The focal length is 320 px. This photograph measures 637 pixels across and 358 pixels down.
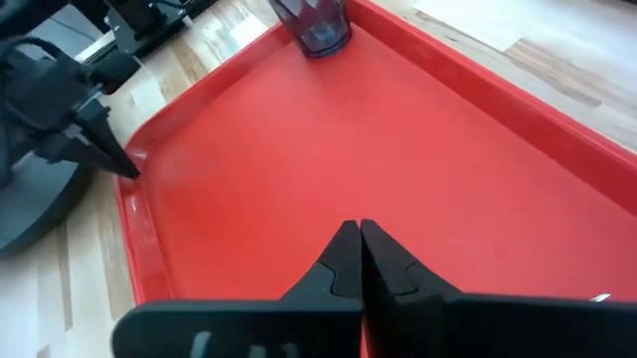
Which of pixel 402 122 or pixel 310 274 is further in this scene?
pixel 402 122

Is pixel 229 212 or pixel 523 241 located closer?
pixel 523 241

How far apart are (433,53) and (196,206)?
10.70 inches

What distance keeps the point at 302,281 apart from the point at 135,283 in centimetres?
28.3

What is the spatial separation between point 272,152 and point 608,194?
0.868ft

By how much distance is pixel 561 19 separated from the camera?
0.905 feet

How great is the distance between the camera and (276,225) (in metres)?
0.280

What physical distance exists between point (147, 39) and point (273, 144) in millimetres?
349

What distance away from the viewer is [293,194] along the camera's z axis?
11.39 inches

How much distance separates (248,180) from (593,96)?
0.292 meters

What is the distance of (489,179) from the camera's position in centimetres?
23.4

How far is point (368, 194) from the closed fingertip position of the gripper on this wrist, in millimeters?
156

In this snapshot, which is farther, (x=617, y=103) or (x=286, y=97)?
(x=286, y=97)

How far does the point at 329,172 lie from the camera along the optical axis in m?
0.286

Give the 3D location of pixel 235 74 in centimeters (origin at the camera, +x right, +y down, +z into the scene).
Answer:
(-10.8, -13.6, 39.9)

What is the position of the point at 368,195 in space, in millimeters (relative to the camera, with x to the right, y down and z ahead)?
(38, 10, 262)

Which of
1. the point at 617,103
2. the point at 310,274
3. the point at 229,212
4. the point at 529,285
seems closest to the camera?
the point at 310,274

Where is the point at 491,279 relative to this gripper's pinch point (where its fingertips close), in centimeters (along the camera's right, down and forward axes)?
(9.8, 4.4, 9.5)

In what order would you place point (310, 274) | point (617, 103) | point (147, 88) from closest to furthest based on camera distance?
point (310, 274), point (617, 103), point (147, 88)

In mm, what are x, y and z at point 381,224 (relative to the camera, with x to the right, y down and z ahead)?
(46, 32, 247)

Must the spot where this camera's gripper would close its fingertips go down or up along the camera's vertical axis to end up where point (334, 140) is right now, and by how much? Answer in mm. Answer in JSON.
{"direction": "up", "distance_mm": 58}

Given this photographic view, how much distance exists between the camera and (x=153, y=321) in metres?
0.034

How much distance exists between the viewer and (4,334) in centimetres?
33.5

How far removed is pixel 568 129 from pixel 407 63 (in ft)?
0.496

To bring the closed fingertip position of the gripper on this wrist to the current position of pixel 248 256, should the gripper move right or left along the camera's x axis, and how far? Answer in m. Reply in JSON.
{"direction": "left", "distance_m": 0.074}

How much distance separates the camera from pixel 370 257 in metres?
0.078

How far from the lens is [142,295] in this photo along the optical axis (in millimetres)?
273
